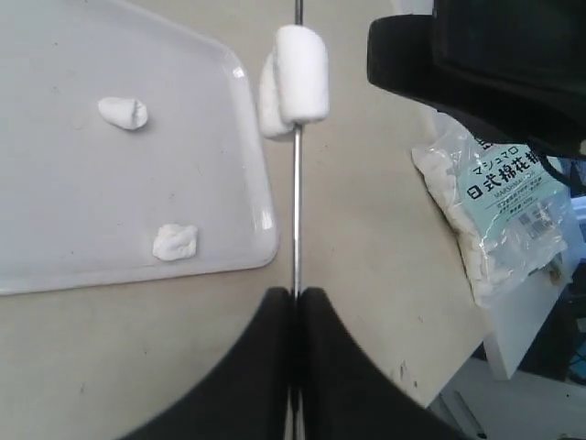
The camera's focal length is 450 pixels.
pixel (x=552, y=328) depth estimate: 1326 millimeters
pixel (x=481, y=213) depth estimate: 687 millimeters
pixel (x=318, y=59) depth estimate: 108 millimeters
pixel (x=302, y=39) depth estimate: 108 millimeters
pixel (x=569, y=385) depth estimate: 1338 millimeters
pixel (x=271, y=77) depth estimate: 112 millimeters
